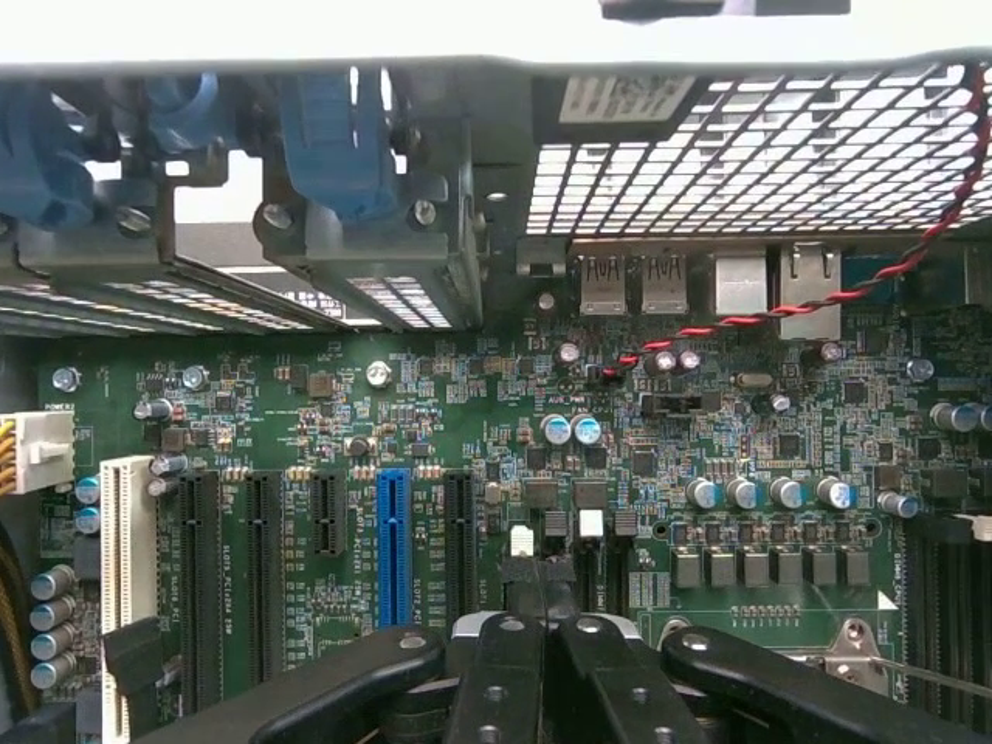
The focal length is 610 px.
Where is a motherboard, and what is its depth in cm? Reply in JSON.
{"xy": [349, 487], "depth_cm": 19.5}
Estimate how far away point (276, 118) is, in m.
0.079
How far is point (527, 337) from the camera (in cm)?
19.5
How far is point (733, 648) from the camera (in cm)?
9.6
